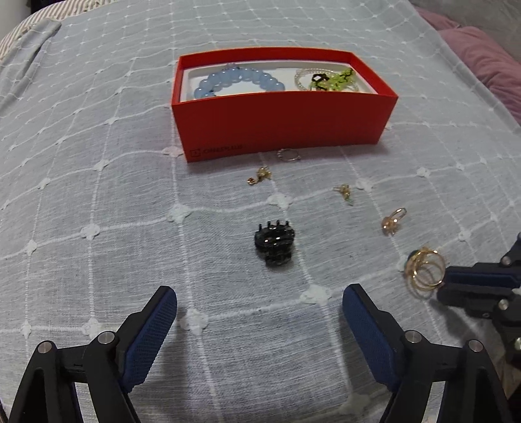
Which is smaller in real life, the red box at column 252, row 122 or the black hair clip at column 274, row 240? black hair clip
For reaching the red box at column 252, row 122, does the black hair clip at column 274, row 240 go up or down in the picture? up
